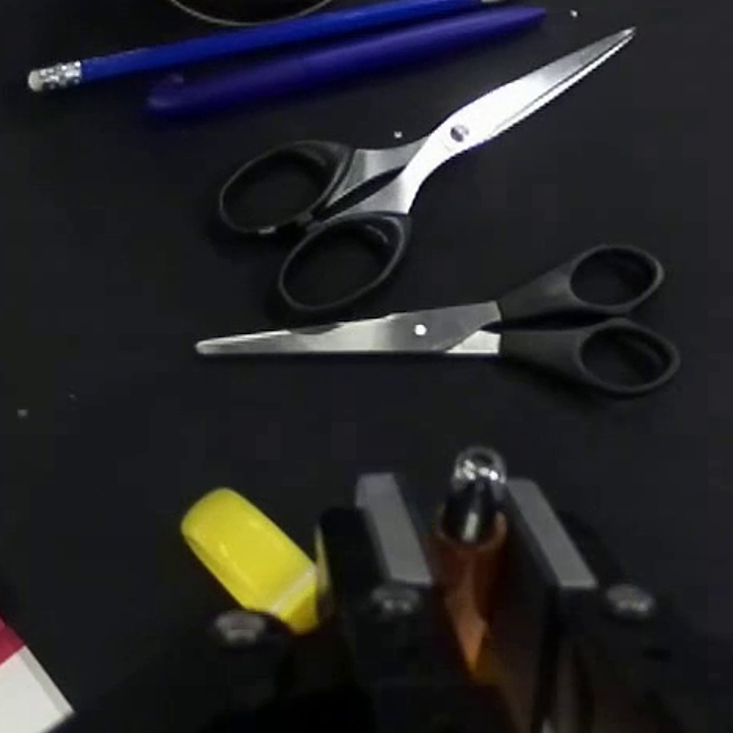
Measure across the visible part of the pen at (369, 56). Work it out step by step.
Physical size ~ 13.7 cm
Edge pixels: (147, 104), (538, 21)
Size in pixels = sqrt((538 - 147)**2 + (104 - 21)**2) = 400 px
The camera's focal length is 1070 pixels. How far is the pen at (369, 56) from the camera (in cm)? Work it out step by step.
Depth = focal length * physical size / size in pixels = 1070 * 13.7 / 400 = 36.6 cm
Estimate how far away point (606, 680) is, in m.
0.114
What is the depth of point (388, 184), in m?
0.351
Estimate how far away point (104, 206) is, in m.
0.359
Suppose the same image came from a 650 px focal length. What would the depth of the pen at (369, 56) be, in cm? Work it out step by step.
Depth = focal length * physical size / size in pixels = 650 * 13.7 / 400 = 22.3 cm
